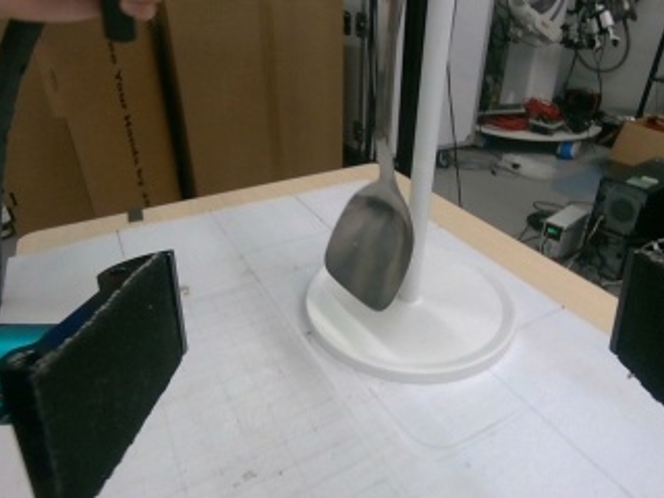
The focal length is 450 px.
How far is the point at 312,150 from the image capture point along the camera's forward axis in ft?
7.161

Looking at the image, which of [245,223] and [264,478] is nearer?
[264,478]

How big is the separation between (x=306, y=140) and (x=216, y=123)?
17.97 inches

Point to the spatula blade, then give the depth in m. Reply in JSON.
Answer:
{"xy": [372, 250], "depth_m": 0.369}

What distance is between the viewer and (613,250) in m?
1.583

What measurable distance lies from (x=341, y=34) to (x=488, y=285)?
6.061 ft

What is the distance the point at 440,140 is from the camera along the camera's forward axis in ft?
8.601

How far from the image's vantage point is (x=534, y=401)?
1.141ft

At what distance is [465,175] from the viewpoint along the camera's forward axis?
2601 mm

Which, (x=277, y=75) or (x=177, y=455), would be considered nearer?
(x=177, y=455)

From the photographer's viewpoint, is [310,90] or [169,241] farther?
[310,90]

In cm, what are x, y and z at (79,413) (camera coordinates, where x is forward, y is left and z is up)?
(6.1, 3.3, -2.2)

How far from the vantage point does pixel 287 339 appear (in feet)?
1.372

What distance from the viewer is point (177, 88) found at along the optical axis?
1710 mm

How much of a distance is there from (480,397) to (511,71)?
3204 millimetres

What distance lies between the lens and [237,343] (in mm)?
414

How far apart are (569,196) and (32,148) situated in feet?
7.960

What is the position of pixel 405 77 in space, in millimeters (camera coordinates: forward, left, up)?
(1498, -247, 573)
